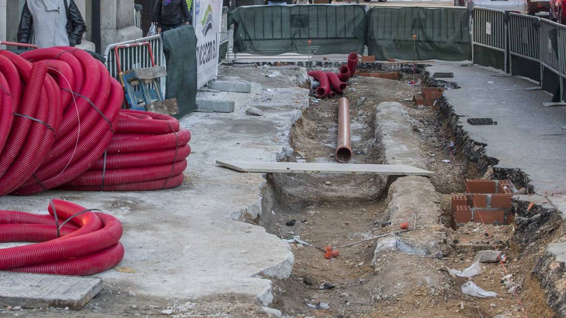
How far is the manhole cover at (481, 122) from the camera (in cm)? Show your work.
Opposite edges: (466, 121), (496, 121)
Physical size ≈ 37.5 cm
Apparent size = 496 - 466 = 30 px
Focal length ≈ 980 px
Depth = focal length * physical size / apparent size = 980 * 37.5 / 30 = 1225.0 cm
